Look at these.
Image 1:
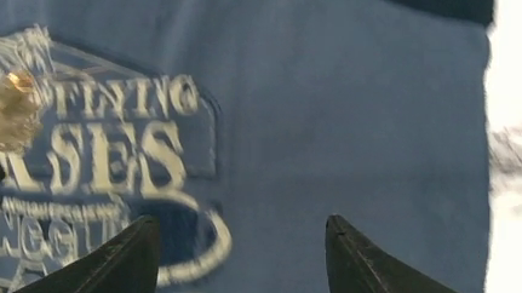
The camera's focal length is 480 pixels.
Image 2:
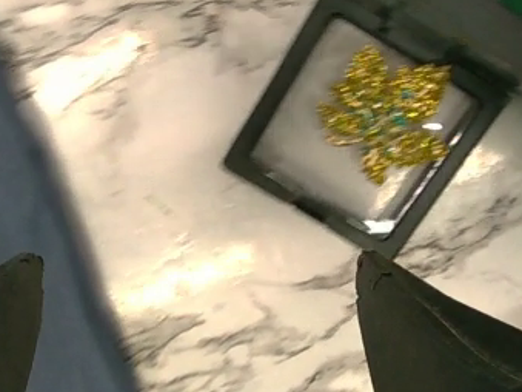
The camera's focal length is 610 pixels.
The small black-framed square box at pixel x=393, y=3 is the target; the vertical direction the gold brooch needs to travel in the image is up.
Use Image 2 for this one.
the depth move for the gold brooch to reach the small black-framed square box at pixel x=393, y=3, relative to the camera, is closer
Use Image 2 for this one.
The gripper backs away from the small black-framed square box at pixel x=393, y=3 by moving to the left.
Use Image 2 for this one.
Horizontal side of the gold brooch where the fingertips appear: left
